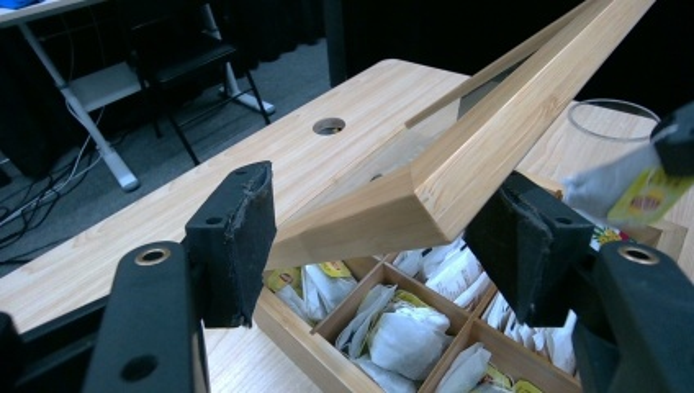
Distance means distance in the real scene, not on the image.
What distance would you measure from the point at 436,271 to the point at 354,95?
1.384 ft

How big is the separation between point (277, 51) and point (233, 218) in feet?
9.151

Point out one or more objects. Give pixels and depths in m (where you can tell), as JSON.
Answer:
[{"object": "yellow label", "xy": [630, 192], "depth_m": 0.156}, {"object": "clear glass", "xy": [614, 120]}]

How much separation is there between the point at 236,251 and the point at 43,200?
204.2 cm

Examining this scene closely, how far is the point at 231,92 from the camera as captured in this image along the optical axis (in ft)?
6.824

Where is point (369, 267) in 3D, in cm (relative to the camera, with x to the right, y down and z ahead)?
(1.6, 5.2, 26.2)

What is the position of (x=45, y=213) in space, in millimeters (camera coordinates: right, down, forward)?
(-1322, 73, 1540)

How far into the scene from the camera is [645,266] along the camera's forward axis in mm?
64

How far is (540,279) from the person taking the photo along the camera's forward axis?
0.076m

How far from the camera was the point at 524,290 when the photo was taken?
0.082m

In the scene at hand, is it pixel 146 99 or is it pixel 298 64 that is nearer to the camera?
pixel 146 99

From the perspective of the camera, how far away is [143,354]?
5.0 cm

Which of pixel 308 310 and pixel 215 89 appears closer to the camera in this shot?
pixel 308 310

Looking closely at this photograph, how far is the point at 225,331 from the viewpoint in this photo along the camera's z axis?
0.306 meters

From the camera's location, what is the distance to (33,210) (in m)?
1.562

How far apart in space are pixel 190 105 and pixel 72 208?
885 mm

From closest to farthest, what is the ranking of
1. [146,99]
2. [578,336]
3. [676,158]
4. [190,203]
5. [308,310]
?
[578,336], [676,158], [308,310], [190,203], [146,99]

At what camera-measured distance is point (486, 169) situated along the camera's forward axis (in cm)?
8.2
